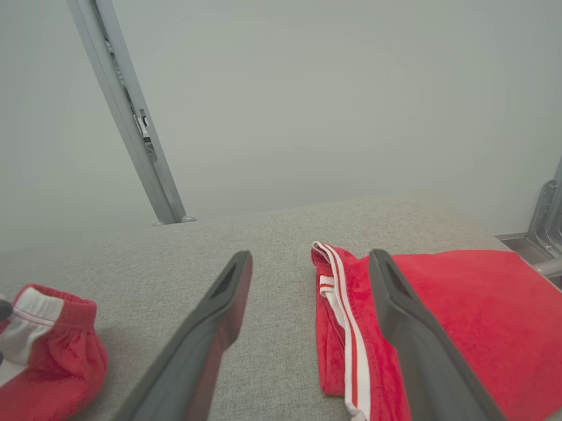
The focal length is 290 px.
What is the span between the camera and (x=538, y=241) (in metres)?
0.727

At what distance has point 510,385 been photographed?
5.83 inches

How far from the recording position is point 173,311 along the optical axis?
0.263m

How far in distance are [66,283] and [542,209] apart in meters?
1.002

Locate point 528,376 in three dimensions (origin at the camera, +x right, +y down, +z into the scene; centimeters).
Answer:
(14.7, 9.9, 14.9)

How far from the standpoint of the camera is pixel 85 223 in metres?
0.751

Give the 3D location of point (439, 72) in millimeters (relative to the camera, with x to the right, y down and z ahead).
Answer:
(324, -285, 585)

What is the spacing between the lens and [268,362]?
0.673ft

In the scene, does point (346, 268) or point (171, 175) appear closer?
point (346, 268)

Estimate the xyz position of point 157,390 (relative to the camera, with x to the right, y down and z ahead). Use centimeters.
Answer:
(-2.4, 3.5, 5.6)

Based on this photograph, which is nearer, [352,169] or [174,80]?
[174,80]

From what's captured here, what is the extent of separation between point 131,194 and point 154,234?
1.146ft

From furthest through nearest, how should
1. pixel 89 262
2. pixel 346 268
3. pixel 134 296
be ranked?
pixel 89 262 → pixel 134 296 → pixel 346 268

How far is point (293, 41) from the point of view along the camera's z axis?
1.892 feet

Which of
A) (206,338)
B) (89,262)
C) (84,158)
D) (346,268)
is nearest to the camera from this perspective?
(206,338)

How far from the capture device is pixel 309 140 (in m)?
0.662

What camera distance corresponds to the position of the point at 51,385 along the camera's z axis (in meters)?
0.175

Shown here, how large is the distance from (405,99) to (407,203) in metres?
0.310

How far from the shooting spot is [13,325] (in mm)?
162

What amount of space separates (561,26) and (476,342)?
717mm

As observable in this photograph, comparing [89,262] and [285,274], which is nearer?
[285,274]

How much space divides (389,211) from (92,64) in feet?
2.025

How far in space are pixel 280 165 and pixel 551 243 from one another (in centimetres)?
76.2
